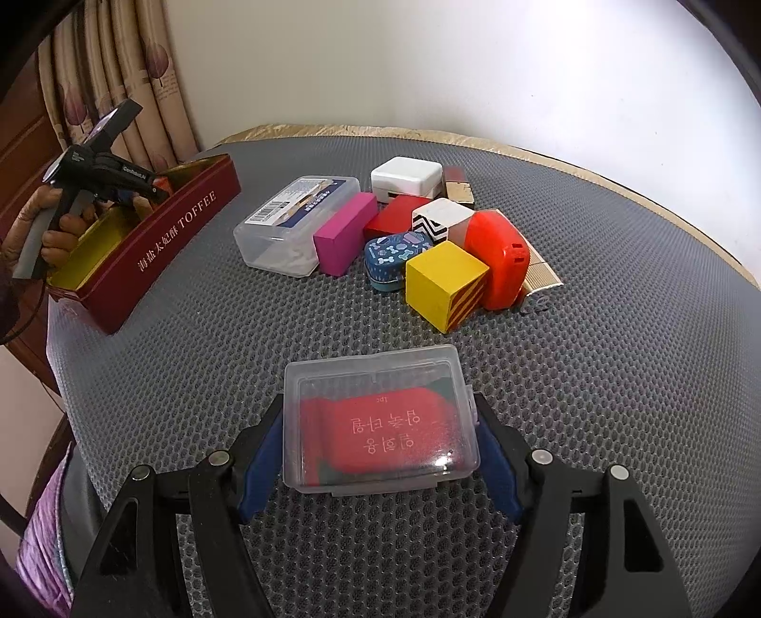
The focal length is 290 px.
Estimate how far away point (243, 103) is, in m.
0.499
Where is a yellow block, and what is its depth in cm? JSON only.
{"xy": [445, 282], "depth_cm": 13.1}
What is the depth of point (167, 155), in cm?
60.1
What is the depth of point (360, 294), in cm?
17.8
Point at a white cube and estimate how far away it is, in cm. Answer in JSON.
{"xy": [400, 177], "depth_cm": 20.8}
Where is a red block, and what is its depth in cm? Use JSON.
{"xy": [492, 239], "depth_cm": 13.2}
